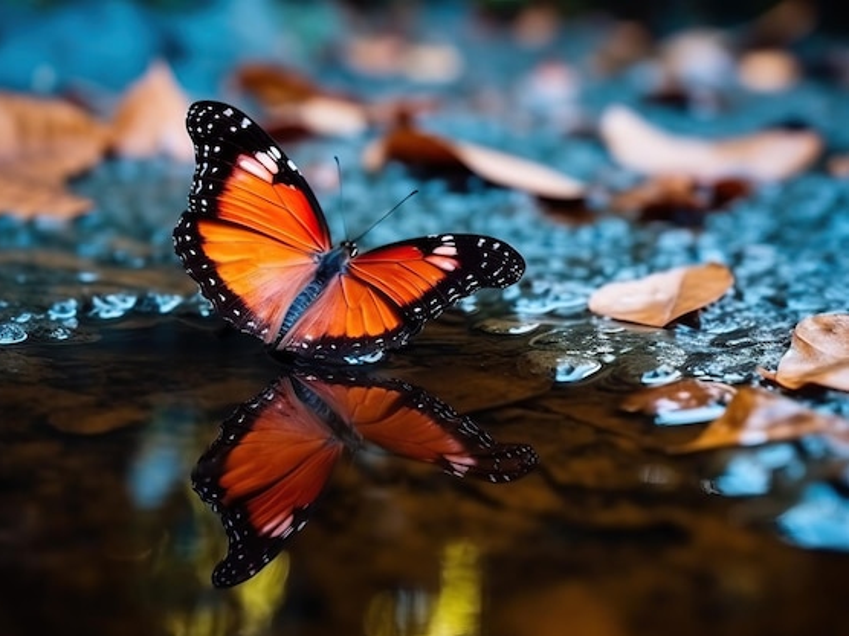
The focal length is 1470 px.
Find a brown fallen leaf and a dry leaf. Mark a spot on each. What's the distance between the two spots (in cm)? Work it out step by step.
Brown fallen leaf: at (707, 153), depth ≈ 48.1 cm
Dry leaf: at (471, 162), depth ≈ 44.1 cm
Difference in the image plane ≈ 8.1 cm
Depth difference = 48.1 - 44.1 = 4.0 cm
Straight-line distance = sqrt(difference in the image plane^2 + depth difference^2) = sqrt(8.1^2 + 4.0^2) = 9.0 cm
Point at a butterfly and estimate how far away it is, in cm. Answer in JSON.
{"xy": [301, 260], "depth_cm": 31.1}
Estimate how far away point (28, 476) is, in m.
0.239
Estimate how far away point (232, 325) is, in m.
0.300
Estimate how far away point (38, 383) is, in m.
0.271
